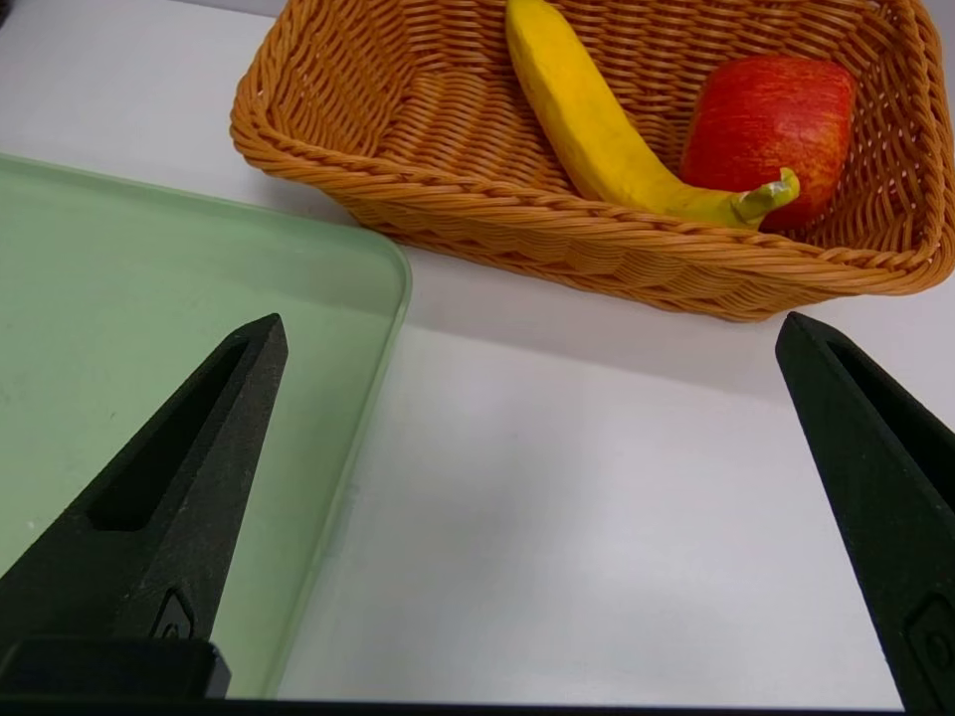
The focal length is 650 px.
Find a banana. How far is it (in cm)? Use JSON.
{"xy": [616, 170], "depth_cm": 31.0}
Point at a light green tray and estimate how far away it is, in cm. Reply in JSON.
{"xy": [46, 284], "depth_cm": 32.0}
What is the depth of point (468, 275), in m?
0.331
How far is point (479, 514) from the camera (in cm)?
27.3
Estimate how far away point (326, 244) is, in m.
0.332
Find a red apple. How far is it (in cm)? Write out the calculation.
Pixel: (775, 100)
Edge pixels: (694, 118), (845, 159)
Apparent span = sqrt((845 - 694)^2 + (159 - 118)^2) = 156 px
Real span: about 6.4 cm
Depth = focal length * real span / apparent span = 650 * 6.4 / 156 = 26.7 cm
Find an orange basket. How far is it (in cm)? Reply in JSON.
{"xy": [382, 115], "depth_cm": 36.1}
